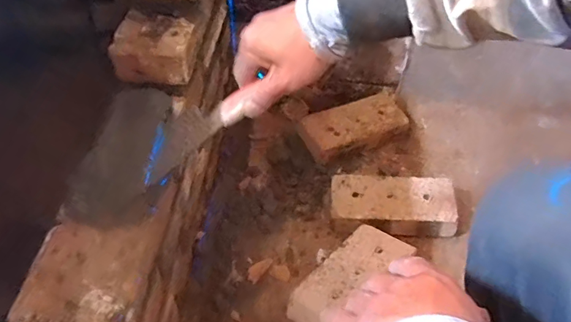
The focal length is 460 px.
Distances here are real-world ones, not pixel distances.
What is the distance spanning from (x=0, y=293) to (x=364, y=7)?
2.334 ft

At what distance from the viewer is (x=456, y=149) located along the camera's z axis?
3.447 ft

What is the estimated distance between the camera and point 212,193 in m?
0.893

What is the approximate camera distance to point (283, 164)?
0.981m

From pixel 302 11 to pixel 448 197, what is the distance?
581mm

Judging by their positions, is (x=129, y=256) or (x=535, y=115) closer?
(x=129, y=256)

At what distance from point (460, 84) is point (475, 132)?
0.391 ft

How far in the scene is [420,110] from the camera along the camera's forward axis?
1.125 meters

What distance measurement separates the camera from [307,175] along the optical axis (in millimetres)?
980

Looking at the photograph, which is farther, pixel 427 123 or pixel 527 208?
pixel 427 123

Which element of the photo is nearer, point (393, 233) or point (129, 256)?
point (129, 256)

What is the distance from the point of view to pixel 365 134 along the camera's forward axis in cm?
100.6

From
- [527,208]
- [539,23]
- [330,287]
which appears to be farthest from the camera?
[330,287]

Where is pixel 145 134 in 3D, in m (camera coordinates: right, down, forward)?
(-0.188, -0.035, 0.634)

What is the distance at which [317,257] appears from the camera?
0.835 metres

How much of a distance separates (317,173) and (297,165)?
0.047 metres

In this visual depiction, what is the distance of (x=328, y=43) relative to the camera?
1.325 ft

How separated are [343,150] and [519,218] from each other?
62.4 cm

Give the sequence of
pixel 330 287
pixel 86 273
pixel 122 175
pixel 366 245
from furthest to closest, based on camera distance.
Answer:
1. pixel 366 245
2. pixel 330 287
3. pixel 122 175
4. pixel 86 273

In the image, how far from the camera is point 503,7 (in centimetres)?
34.5

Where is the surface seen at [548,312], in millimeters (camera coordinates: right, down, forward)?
(219, 126, 373)

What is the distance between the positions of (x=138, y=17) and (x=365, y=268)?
1.738ft

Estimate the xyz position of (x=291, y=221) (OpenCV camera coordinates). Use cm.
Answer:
(1.3, 11.9, 90.5)
